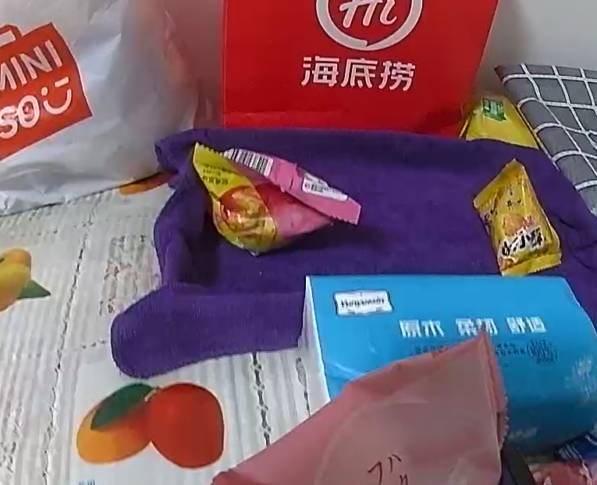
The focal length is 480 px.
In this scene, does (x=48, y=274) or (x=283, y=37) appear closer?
(x=48, y=274)

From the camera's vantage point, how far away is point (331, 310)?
222 millimetres

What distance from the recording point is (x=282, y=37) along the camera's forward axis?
1.203 feet

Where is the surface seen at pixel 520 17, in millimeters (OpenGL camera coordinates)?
(234, 272, -469)

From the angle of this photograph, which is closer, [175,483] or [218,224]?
[175,483]

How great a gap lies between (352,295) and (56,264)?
0.228 meters

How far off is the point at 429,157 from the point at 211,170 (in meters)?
0.224

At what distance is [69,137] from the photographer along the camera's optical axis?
0.342 m

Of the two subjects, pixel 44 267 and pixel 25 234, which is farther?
pixel 25 234

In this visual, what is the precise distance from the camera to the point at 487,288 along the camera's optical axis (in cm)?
23.8

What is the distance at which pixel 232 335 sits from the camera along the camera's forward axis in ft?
0.859

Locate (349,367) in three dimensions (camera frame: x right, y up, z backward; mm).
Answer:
(21, -53, -198)

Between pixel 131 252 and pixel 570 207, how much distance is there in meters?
0.362

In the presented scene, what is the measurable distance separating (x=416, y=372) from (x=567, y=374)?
15.1 cm

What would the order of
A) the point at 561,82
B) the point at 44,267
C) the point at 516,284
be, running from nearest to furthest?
the point at 516,284, the point at 44,267, the point at 561,82

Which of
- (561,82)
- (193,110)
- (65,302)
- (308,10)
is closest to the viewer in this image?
(65,302)

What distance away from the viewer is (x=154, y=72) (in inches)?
13.94

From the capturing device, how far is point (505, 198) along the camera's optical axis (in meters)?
0.337

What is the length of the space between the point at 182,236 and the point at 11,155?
0.182 m

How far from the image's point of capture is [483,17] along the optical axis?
14.29 inches

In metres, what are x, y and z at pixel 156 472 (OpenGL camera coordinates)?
(-0.075, -0.108, -0.211)

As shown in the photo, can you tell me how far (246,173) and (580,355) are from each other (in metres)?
0.215

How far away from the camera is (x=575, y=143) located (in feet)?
1.395
